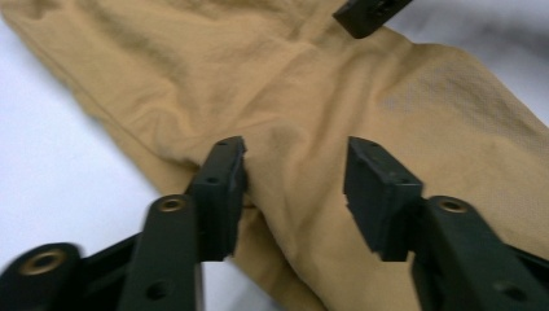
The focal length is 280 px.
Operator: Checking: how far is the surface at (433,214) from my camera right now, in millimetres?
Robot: 66 mm
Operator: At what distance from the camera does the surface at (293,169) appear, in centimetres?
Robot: 12.3 cm
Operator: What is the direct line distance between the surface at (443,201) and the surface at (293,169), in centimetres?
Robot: 6.3 cm
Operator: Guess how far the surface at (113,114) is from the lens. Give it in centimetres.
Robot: 13.7 cm
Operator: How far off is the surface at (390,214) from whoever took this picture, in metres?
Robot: 0.073 m
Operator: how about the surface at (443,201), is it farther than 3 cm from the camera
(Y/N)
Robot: Y
